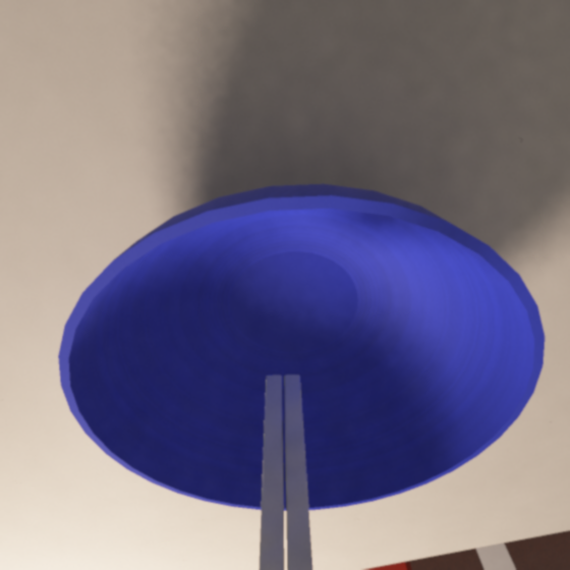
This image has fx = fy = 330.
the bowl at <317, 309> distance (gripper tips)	54 mm
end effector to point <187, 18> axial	55 mm
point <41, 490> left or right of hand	left
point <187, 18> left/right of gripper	left
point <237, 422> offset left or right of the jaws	left by 25 mm
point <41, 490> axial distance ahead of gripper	54 mm
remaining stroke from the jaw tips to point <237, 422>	24 mm
